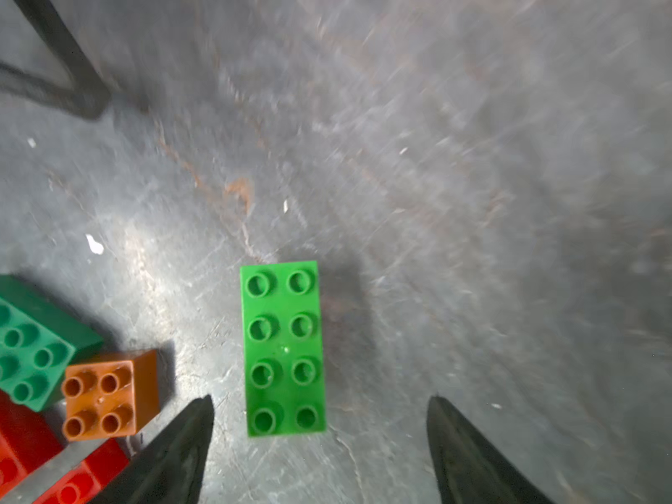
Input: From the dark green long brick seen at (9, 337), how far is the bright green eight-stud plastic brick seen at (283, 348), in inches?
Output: Close to 5.1in.
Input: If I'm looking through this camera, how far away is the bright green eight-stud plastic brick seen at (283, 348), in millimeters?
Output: It's 114mm away.
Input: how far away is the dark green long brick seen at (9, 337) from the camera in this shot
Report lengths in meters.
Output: The depth is 0.122m.
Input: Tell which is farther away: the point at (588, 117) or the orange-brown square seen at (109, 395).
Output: The point at (588, 117), by depth.
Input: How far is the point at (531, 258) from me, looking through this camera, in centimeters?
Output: Its depth is about 16.3cm.
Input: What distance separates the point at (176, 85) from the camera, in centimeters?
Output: 15.6cm or so.
